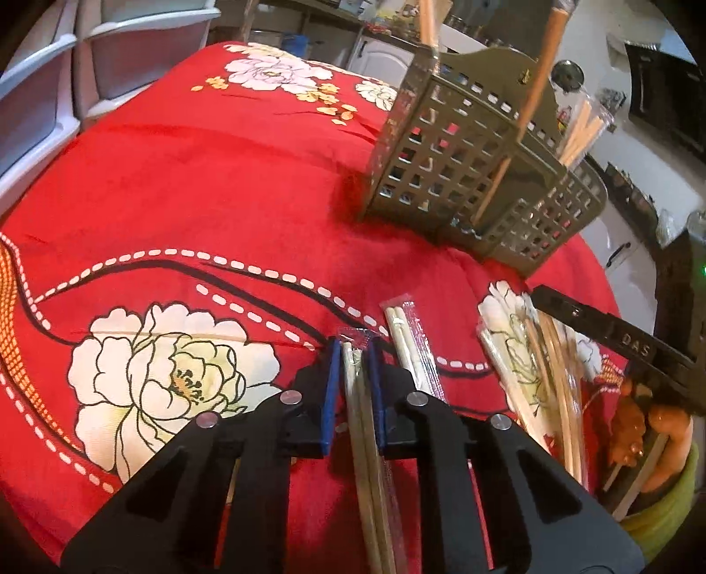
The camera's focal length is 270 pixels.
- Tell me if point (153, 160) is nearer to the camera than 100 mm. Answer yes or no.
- No.
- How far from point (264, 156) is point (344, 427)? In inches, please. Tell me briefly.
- The distance from point (344, 427) to point (264, 156) is 7.1 in.
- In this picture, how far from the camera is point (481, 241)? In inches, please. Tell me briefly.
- Point (481, 241) appears at a camera distance of 7.7 in.
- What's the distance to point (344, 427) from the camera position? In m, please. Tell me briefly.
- The depth of point (344, 427) is 0.100 m.
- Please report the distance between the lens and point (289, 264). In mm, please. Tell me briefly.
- In camera coordinates, point (289, 264) has a depth of 136 mm.
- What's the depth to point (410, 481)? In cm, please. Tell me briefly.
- Looking through the camera, point (410, 481) is about 9.1 cm away.
